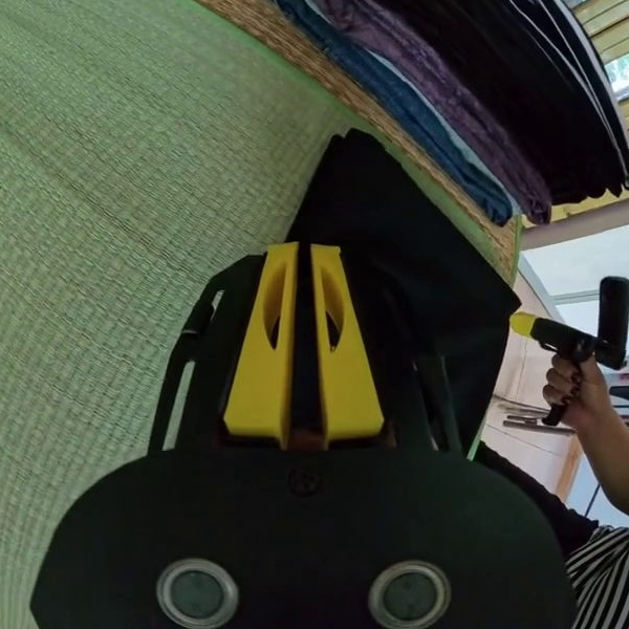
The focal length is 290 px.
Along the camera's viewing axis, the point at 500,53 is 6.5 inches out.
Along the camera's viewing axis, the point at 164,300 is 7.0 inches out.
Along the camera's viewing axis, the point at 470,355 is 11.8 inches out.
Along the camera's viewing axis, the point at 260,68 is 8.1 inches out.
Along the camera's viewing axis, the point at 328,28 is 7.9 inches out.
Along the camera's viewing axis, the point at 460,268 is 11.7 inches out.
